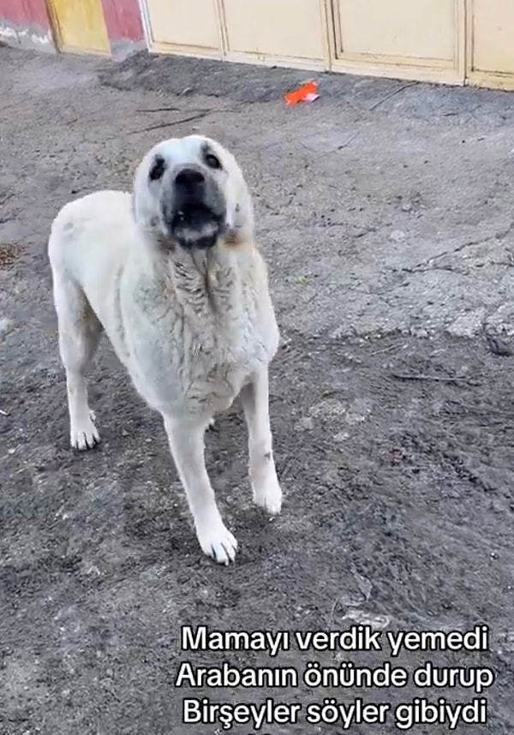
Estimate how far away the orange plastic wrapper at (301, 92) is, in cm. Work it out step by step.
Edges: (284, 96), (318, 90)
Physical span ~ 22.5 cm
Span in the image = sqrt((318 - 284)**2 + (96 - 90)**2) = 35 px
Focal length ~ 920 px
Distance = focal length * physical span / span in the image = 920 * 22.5 / 35 = 591.4 cm
